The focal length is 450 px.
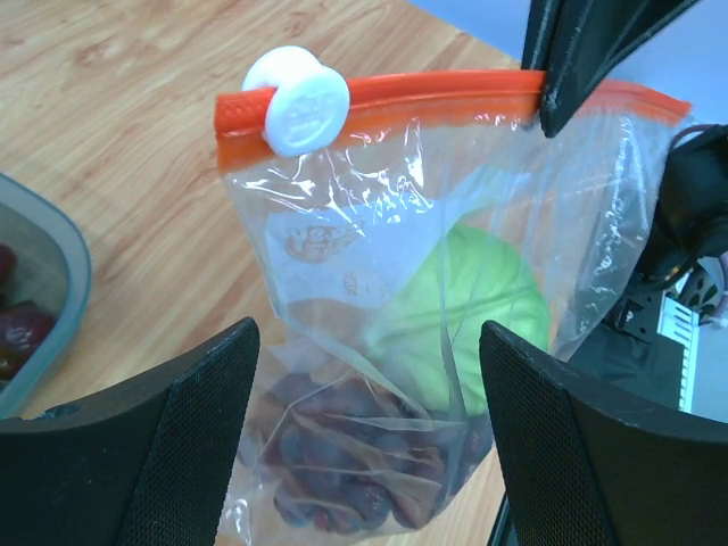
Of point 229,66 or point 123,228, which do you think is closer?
point 123,228

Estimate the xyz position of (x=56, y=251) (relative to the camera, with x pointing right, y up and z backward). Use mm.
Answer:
(-211, 16, -294)

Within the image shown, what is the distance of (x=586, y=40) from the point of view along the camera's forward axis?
4.16 inches

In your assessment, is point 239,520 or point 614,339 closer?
point 239,520

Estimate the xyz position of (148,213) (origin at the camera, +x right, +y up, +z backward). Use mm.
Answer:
(-197, 56, -388)

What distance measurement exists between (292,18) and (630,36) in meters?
0.53

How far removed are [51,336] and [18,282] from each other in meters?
0.11

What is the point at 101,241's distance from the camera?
36.8 centimetres

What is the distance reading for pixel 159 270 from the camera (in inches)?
14.42

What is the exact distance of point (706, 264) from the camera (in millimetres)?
482

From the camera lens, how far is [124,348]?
332 mm

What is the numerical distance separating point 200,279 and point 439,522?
266 mm

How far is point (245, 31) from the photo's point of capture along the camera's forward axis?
52.7 cm

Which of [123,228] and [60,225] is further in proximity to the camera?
[123,228]

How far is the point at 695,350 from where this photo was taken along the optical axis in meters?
0.43

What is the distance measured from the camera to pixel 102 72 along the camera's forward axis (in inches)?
17.79

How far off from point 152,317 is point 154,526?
0.984 feet

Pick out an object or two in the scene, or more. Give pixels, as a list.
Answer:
- light green fruit (478,307)
- white slider (298,99)
